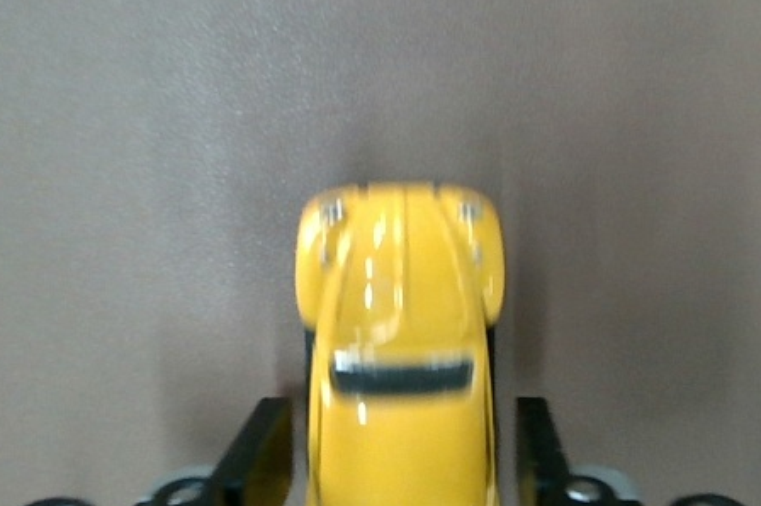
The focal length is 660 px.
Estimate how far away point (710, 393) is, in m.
0.17
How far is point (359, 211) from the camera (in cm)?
13.4
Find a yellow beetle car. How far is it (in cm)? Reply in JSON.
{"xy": [398, 262], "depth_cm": 13.1}
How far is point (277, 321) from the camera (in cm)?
16.2
